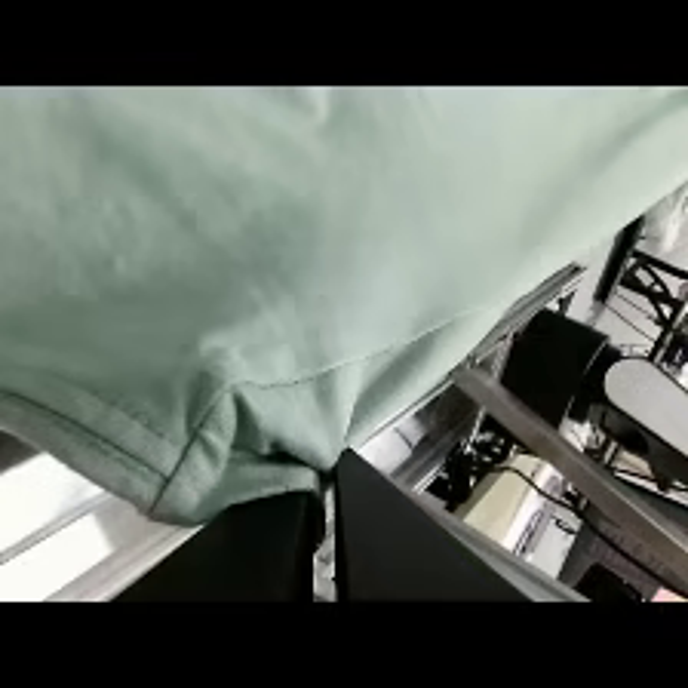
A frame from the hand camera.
Distance of the spot at (557, 434) from the lens, in cm?
Roughly 55.0 centimeters

Please tell me the depth of the spot at (397, 474) as seen from the camera. Report lengths in cm.
Roughly 65.4 centimeters

distance camera the spot at (548, 403)
Report lengths in cm.
Roughly 71.2 centimeters

For this image, determine the depth of the spot at (585, 492). Report lengths in cm.
Roughly 50.2 centimeters

Distance of the spot at (585, 287) from the lens, in cm?
Roughly 100.2 centimeters

Is it the spot at (468, 483) or the spot at (578, 293) that's farther from the camera?
The spot at (578, 293)

